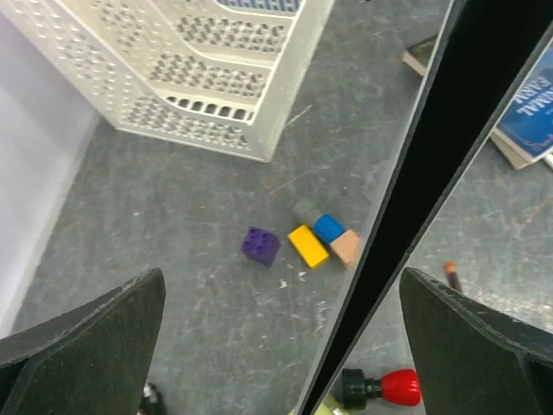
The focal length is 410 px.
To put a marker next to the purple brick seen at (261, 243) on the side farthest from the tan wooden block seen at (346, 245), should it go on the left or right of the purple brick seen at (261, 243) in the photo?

left

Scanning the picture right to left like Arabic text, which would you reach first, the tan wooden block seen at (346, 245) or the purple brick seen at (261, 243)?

the tan wooden block

